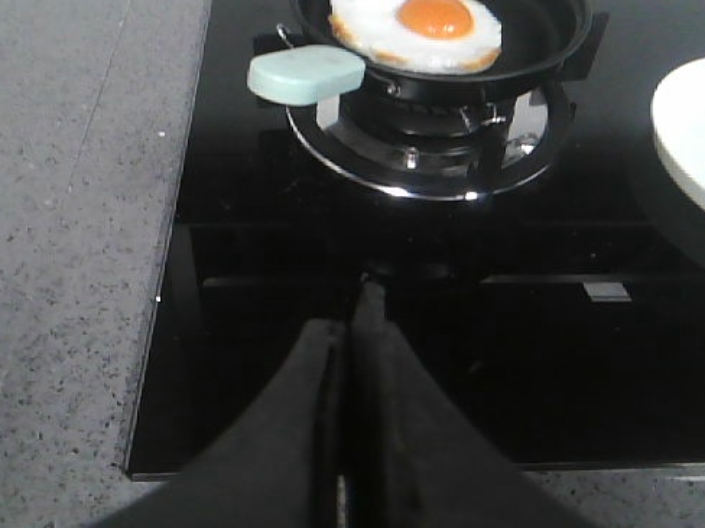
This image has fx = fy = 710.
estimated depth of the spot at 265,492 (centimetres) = 6.9
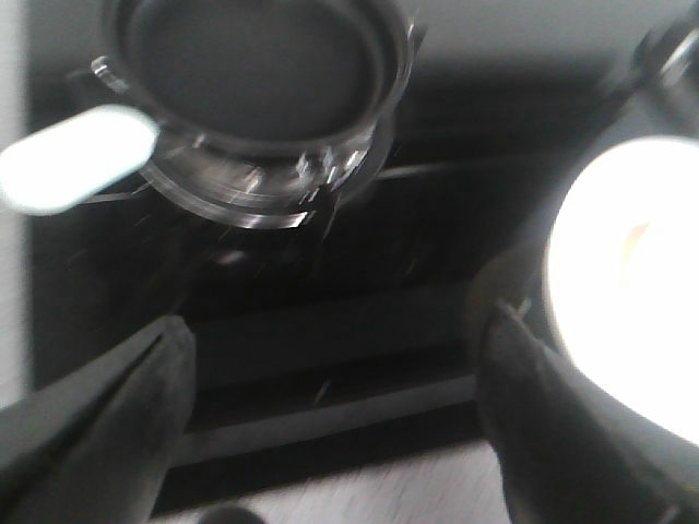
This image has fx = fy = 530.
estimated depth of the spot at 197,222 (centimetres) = 32.9
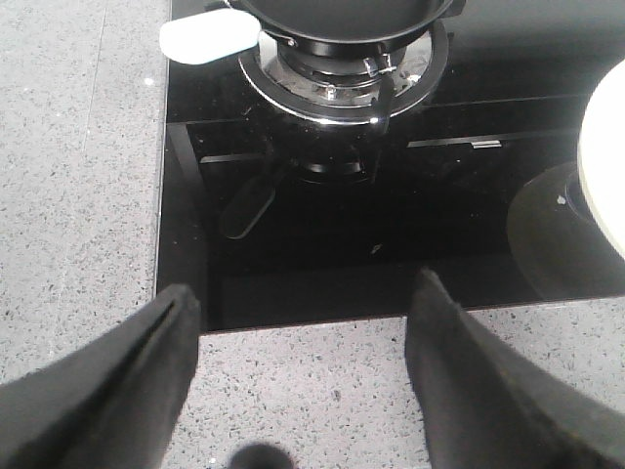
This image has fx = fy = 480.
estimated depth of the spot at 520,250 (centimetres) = 32.7
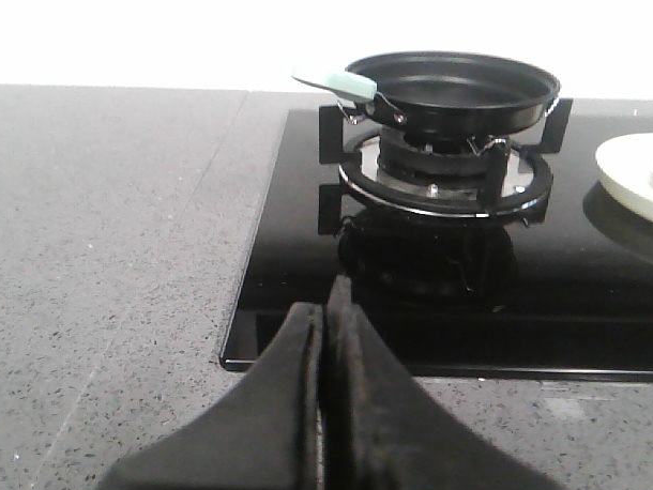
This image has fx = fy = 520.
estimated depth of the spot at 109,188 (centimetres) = 43.8
